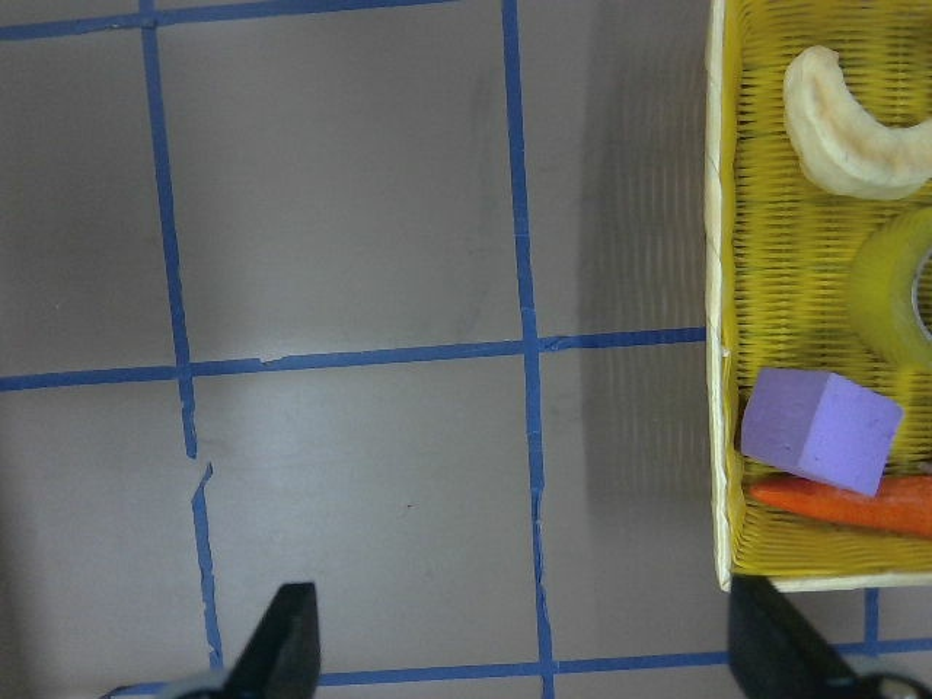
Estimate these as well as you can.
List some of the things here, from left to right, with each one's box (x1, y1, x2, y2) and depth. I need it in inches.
1. yellow basket: [705, 0, 932, 590], 17.6 in
2. purple block: [741, 368, 903, 497], 15.2 in
3. orange carrot: [750, 476, 932, 537], 16.5 in
4. banana: [783, 45, 932, 200], 15.7 in
5. yellow tape roll: [849, 208, 932, 370], 16.1 in

